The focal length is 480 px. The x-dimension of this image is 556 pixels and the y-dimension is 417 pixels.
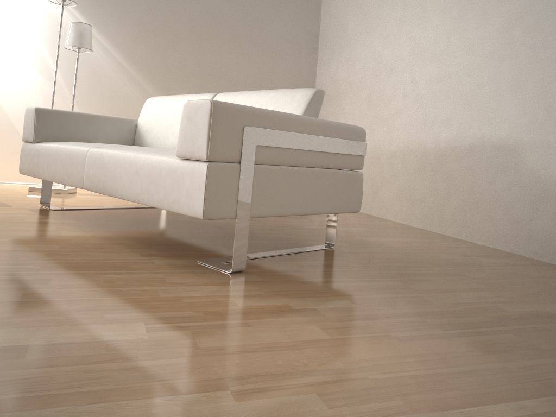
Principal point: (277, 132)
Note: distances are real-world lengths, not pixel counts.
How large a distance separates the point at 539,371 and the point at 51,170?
221 centimetres

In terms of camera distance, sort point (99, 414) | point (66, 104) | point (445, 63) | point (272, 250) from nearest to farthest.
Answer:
point (99, 414)
point (272, 250)
point (445, 63)
point (66, 104)

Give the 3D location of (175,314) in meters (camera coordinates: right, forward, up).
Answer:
(-0.25, 1.17, -0.45)

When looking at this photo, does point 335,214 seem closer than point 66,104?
Yes

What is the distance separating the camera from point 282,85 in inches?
193

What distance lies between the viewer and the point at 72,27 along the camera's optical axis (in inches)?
142

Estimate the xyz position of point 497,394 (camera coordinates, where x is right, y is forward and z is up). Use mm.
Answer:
(409, 887, -489)

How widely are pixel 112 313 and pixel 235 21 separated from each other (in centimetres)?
390

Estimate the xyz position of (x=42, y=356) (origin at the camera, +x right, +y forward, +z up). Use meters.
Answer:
(-0.44, 0.89, -0.42)

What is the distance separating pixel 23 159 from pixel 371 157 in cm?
251

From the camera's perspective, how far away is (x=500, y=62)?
271cm

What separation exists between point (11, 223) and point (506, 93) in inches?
103

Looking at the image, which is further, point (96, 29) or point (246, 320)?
point (96, 29)

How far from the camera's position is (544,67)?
7.99 feet

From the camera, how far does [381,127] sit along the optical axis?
378 cm

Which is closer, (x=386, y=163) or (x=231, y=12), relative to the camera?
(x=386, y=163)

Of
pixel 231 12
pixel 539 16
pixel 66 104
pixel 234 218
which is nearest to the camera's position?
pixel 234 218

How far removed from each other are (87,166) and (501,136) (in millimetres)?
2170

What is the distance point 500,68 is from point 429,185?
35.4 inches

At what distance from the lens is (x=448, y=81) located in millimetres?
3104

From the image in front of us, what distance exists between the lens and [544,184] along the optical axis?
237 centimetres

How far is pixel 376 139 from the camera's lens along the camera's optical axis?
12.6ft

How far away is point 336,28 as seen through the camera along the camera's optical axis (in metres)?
4.69
